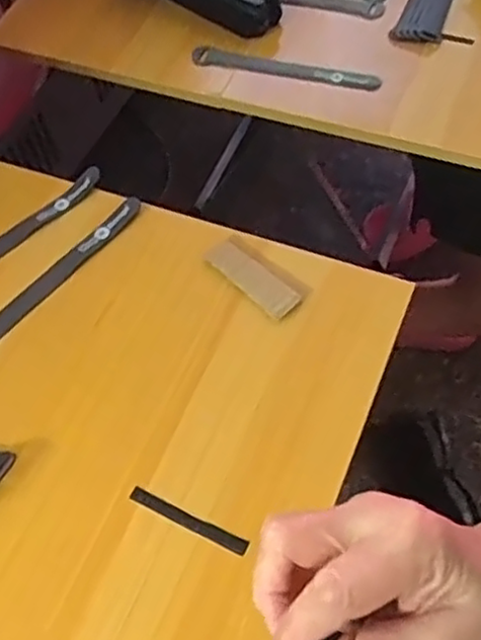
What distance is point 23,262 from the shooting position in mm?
583

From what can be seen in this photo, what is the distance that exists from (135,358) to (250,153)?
89.7cm

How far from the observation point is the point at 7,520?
471mm

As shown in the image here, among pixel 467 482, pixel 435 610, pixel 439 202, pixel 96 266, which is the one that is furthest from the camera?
pixel 467 482

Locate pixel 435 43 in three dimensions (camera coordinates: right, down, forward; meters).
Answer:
(0.207, -0.293, 0.750)

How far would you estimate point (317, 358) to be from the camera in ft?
1.760

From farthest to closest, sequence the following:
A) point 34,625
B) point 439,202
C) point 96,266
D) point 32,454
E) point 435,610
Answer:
1. point 439,202
2. point 96,266
3. point 32,454
4. point 34,625
5. point 435,610

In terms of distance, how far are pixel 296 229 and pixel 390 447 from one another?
24.22 inches

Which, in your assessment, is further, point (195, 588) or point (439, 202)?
point (439, 202)

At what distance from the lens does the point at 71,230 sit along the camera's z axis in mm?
596

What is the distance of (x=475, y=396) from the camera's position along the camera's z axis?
1136 mm

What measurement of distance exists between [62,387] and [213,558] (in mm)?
160

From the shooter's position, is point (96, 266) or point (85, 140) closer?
point (96, 266)

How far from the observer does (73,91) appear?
3.512 feet

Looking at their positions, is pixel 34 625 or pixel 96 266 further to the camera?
pixel 96 266

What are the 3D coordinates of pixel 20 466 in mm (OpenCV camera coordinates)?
(-152, 101, 488)

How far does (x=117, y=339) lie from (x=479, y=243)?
62.3 cm

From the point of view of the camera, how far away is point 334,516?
303 mm

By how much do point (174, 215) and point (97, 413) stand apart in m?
0.185

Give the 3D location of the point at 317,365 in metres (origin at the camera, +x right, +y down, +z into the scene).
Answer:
(0.058, 0.034, 0.536)

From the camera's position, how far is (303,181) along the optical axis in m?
1.372

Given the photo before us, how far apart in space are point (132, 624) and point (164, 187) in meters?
1.108

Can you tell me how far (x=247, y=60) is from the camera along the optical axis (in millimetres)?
746
